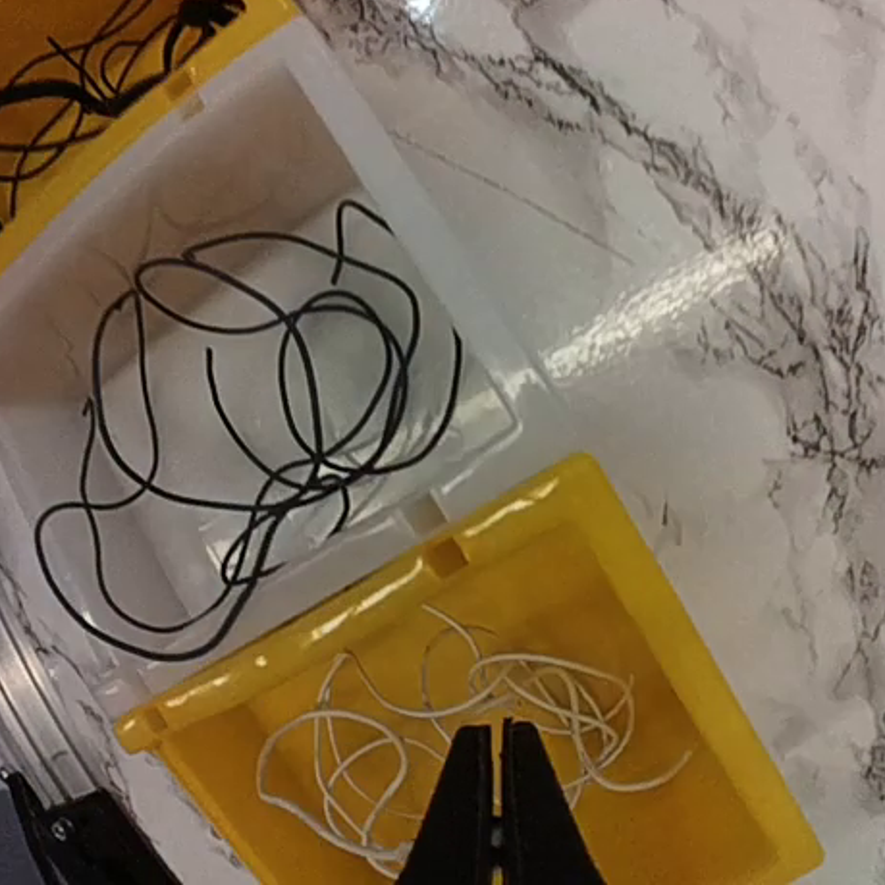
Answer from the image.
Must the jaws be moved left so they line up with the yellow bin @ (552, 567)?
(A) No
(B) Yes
(A) No
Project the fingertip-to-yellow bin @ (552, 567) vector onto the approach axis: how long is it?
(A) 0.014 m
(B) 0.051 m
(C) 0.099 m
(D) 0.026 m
(C) 0.099 m
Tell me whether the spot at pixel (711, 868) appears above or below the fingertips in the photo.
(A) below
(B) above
(A) below
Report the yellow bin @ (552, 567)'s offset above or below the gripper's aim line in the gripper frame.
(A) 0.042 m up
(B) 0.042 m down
(B) 0.042 m down
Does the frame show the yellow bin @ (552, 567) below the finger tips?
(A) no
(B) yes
(A) no
